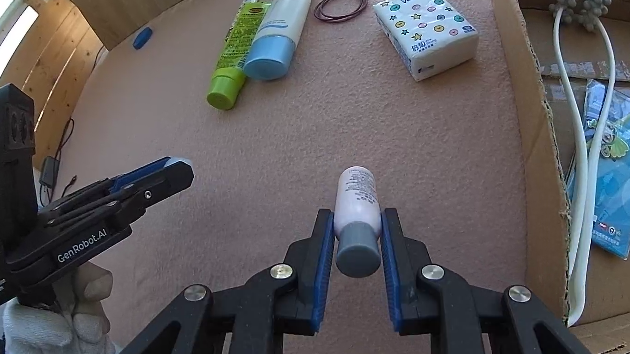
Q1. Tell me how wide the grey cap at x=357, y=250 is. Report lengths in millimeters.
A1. Approximately 14 millimeters

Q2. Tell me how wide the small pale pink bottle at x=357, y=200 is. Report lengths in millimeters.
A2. Approximately 19 millimeters

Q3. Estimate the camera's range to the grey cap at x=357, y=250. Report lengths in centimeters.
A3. Approximately 9.3 centimeters

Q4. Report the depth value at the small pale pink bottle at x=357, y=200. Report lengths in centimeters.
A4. Approximately 11.7 centimeters

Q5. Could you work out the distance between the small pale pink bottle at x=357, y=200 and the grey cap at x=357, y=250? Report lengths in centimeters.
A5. Approximately 2.8 centimeters

